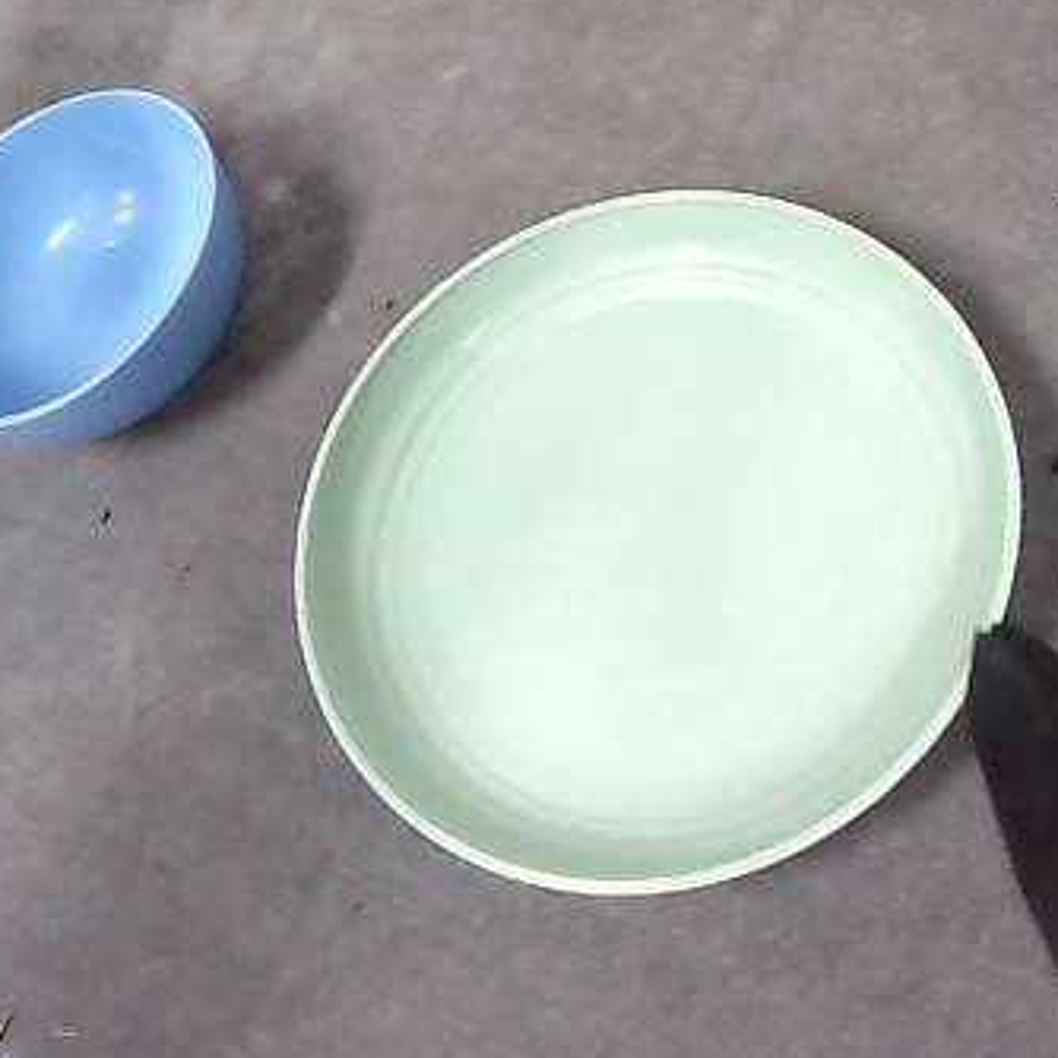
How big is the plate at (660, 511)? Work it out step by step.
Real size ≈ 19.3 cm
Edge pixels: (299, 541), (1015, 541)
Apparent size = 1015 − 299 = 716 px
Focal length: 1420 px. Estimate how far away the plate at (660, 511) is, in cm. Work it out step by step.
Depth = focal length × real size ÷ apparent size = 1420 × 19.3 ÷ 716 = 38.3 cm
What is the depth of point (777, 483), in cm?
39.0
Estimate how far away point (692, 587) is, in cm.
38.6
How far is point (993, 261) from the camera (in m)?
0.403
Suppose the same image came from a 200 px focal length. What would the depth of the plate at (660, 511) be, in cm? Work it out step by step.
Depth = focal length × real size ÷ apparent size = 200 × 19.3 ÷ 716 = 5.4 cm
